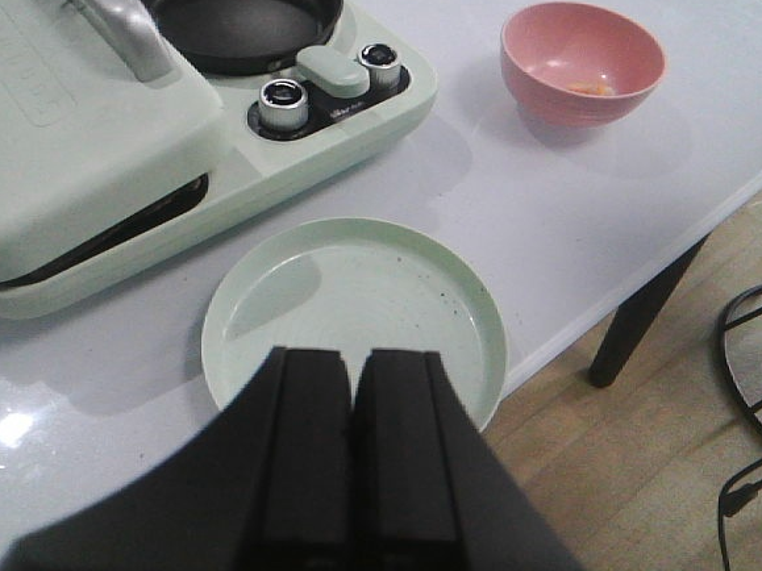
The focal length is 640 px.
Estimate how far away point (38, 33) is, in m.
0.403
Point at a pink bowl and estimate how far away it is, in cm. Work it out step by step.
Position in the image: (582, 66)
Endpoints: (502, 64), (663, 64)
Apparent span = 663 − 502 = 161 px
Real span ≈ 13.4 cm
Depth = focal length × real span / apparent span = 640 × 13.4 / 161 = 53.3 cm
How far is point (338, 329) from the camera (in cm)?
41.1
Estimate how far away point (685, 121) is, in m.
0.574
